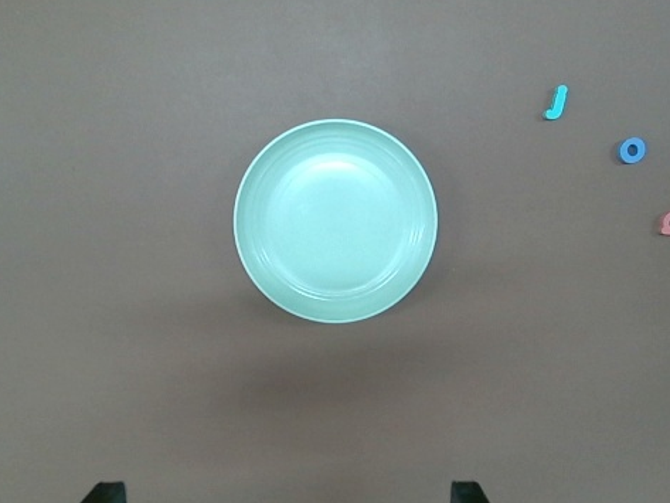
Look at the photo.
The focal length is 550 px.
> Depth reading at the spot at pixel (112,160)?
approx. 54 cm
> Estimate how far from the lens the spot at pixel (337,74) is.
approx. 54 cm
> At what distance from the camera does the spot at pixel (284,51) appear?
approx. 53 cm
